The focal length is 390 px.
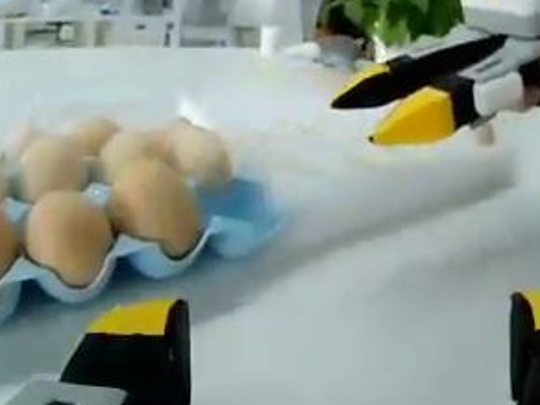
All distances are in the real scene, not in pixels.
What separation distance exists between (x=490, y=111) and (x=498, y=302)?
0.381 ft

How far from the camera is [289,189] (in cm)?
23.4

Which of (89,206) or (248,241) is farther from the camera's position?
(248,241)

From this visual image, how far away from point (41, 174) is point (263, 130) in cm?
20.5

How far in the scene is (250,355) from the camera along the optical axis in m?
0.160

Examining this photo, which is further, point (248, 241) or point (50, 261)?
point (248, 241)

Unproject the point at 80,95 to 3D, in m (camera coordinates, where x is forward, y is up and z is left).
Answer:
(0.497, 0.134, 0.274)

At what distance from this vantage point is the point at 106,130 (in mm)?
236

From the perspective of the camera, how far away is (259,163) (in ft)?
0.876

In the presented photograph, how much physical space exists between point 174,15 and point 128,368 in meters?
3.146

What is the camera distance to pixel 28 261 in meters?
0.134

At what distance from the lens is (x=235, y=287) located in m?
0.200

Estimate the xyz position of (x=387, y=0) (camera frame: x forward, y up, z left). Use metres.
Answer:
(0.704, 0.412, -0.236)

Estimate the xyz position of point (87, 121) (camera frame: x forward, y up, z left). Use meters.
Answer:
(0.236, 0.047, 0.122)

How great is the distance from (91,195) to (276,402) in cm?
12.6

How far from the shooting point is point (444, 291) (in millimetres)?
202

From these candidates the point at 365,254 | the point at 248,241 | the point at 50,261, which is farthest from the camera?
the point at 365,254

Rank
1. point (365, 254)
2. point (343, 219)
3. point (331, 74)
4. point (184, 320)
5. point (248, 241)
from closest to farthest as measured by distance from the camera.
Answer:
point (184, 320) → point (248, 241) → point (365, 254) → point (343, 219) → point (331, 74)

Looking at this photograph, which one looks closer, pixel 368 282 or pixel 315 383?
pixel 315 383

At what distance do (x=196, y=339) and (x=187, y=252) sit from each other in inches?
1.56

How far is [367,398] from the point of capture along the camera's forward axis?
5.55 inches

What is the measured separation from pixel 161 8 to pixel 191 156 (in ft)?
11.589

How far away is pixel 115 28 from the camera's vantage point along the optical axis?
98.44 inches
